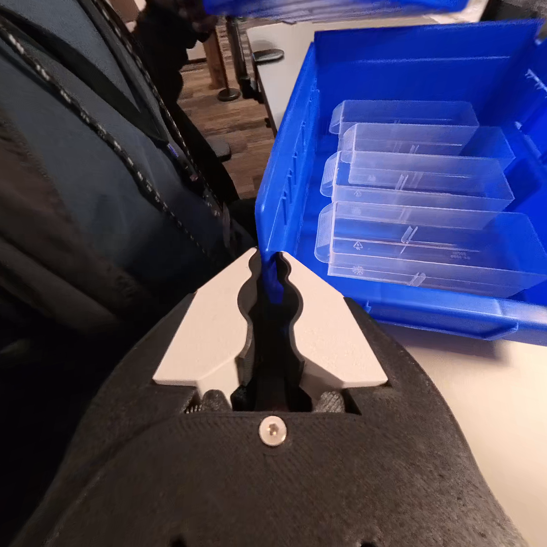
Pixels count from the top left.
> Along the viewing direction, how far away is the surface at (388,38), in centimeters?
23.4
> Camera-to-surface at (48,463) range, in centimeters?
17.0
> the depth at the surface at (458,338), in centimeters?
17.0
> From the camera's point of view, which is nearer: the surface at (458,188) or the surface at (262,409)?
surface at (262,409)
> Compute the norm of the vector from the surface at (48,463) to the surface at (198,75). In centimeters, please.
391.0
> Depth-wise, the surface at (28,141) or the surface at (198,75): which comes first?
surface at (28,141)
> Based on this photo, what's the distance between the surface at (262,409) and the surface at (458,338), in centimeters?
15.3
